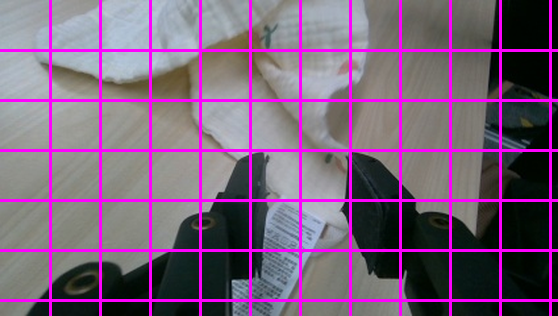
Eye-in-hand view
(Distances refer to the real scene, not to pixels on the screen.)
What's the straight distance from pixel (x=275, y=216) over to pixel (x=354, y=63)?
It comes to 0.106 metres.

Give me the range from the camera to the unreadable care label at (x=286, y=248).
Roughly 0.155 metres from the viewpoint.

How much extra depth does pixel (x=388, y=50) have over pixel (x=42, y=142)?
0.104 metres, approximately.

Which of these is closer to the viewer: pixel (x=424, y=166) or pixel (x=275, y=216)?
Closer: pixel (x=275, y=216)

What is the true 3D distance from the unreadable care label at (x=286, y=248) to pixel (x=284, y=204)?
I get 0.025 metres.

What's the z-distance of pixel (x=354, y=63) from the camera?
Approximately 0.179 metres.

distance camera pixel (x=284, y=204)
Its depth is about 0.168 metres.

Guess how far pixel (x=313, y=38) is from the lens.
The camera is 0.184 metres from pixel (x=313, y=38).

